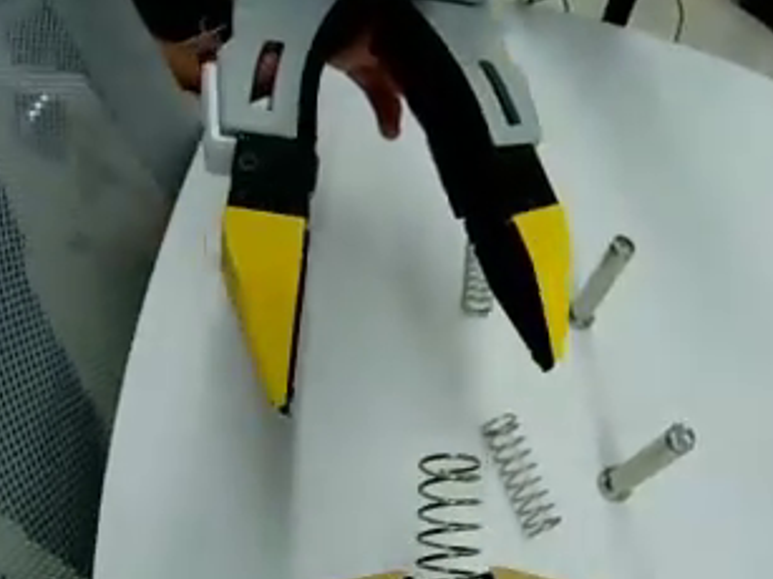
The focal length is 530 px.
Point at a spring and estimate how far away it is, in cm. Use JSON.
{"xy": [512, 451], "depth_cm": 22.3}
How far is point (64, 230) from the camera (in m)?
0.210
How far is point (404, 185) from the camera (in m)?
0.303
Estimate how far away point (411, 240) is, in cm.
28.0
